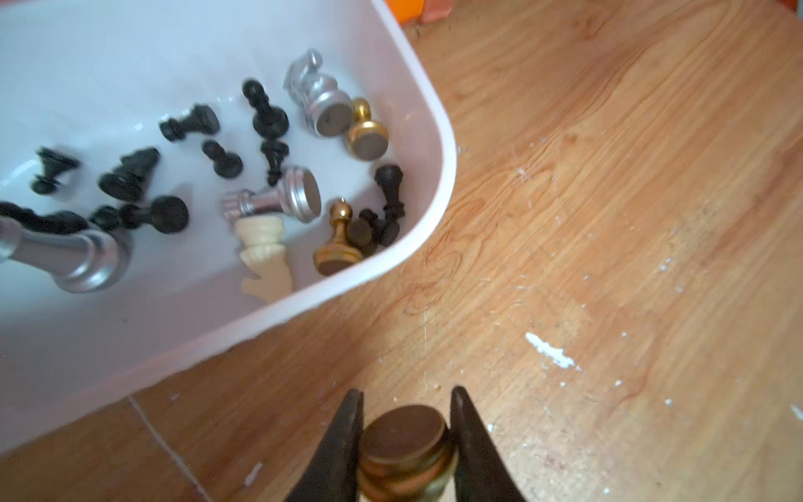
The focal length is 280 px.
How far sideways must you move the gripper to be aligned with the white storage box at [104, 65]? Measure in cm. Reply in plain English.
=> I need to move sideways to line up with the white storage box at [104, 65], and the move is 15.5cm to the left.
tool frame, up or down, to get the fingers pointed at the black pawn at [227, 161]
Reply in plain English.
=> To aim directly at the black pawn at [227, 161], the end effector must shift, in its own frame, up.
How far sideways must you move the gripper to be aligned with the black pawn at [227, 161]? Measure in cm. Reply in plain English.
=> I need to move sideways to line up with the black pawn at [227, 161], and the move is 10.4cm to the left.
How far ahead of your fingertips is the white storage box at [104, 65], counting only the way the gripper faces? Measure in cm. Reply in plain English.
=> To be level with the white storage box at [104, 65], the gripper must still advance 10.5cm.
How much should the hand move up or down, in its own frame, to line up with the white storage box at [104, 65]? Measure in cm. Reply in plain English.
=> The TCP, moving up or down in the gripper frame to center on the white storage box at [104, 65], needs to go 9.9cm up.
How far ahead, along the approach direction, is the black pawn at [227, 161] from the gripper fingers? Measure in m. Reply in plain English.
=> The fingertips would draw level with the black pawn at [227, 161] after a forward move of 0.104m.
